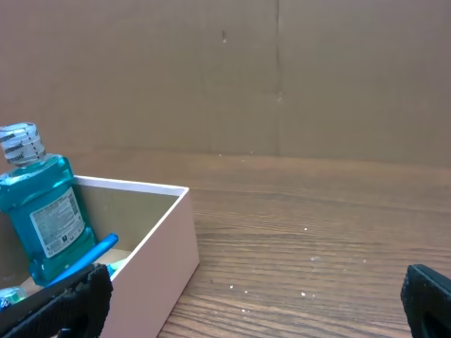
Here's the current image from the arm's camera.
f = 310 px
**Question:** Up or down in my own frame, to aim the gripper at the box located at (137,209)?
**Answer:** It's down.

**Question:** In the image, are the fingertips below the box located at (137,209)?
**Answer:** Yes.

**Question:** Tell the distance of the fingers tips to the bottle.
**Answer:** That's about 286 millimetres.

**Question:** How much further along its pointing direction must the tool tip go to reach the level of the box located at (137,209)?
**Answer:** 224 millimetres from the fingertips.

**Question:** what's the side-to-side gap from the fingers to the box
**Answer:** It's 131 millimetres left.

